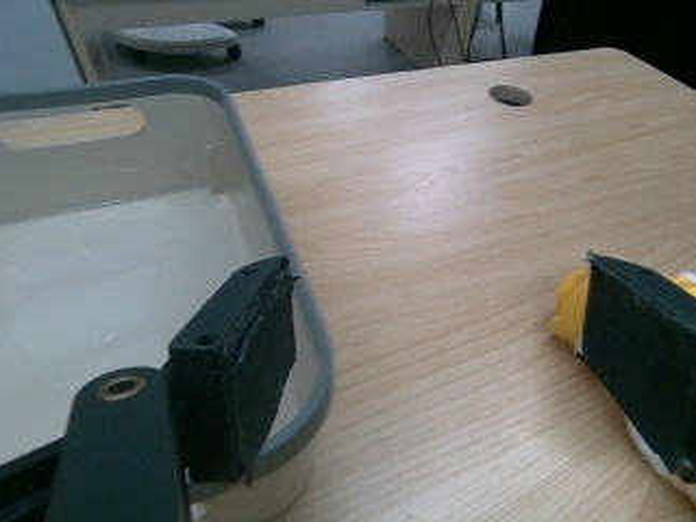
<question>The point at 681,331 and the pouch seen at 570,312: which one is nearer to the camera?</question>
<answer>point at 681,331</answer>
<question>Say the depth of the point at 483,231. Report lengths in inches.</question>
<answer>13.9</answer>
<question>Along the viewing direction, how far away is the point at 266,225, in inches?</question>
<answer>9.3</answer>
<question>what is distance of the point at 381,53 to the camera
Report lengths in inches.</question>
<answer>73.7</answer>
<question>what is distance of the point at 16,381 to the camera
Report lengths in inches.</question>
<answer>10.3</answer>
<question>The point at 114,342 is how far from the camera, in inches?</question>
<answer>11.0</answer>
